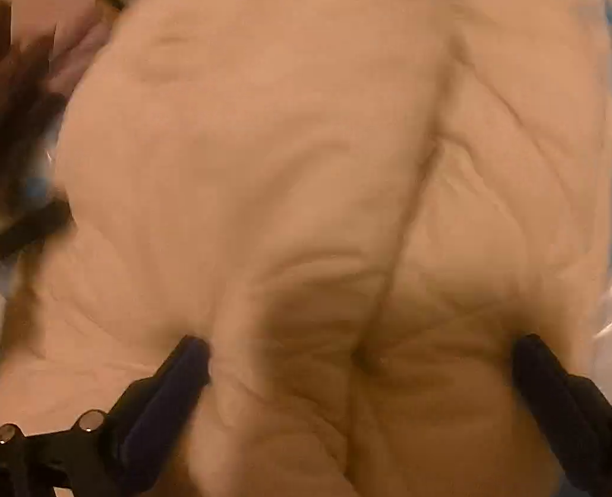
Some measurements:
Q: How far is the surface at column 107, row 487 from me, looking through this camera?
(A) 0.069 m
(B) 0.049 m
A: B
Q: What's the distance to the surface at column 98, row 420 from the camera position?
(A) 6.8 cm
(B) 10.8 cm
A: A
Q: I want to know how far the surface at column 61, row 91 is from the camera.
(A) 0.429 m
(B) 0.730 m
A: A
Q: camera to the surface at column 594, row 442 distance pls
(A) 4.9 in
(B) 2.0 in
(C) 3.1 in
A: B
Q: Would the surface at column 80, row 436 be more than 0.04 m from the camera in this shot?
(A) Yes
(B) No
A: A
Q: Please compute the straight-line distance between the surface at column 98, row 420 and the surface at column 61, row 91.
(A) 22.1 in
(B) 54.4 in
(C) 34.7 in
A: A
